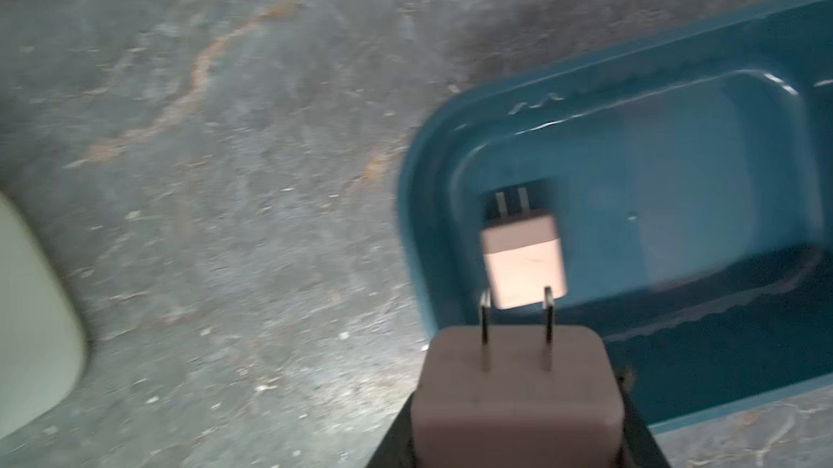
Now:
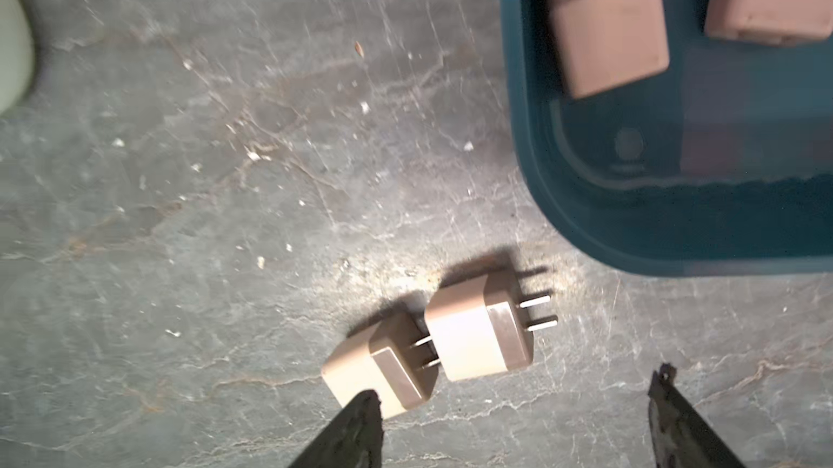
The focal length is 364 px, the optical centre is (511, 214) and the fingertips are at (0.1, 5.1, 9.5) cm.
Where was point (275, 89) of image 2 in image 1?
[275, 336]
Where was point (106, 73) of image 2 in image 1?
[142, 350]
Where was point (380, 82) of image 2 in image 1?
[353, 316]
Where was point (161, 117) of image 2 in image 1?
[186, 374]
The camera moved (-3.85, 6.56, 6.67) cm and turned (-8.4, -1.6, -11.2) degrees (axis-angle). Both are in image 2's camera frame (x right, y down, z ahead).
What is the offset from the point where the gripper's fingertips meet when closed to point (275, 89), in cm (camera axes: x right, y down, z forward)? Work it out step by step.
Match in image 1: (275, 336)
Lens distortion: small, but non-square pixels can throw off triangulation
Depth ≈ 17.8 cm
Right of the camera ≈ -11.5 cm
Down from the camera ≈ -5.7 cm
From the fingertips = (right, down, depth) - fingertips = (-11.5, -5.7, 17.8) - (0.1, 5.1, 9.5) = (-11.6, -10.8, 8.3) cm
Between the fingers? no
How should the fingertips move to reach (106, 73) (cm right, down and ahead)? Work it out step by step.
Match in image 1: (142, 350)
Lens distortion: small, but non-square pixels can throw off triangulation
Depth ≈ 18.0 cm
Right of the camera ≈ -20.1 cm
Down from the camera ≈ -6.5 cm
From the fingertips = (right, down, depth) - fingertips = (-20.1, -6.5, 18.0) - (0.1, 5.1, 9.5) = (-20.2, -11.6, 8.5) cm
Between the fingers? no
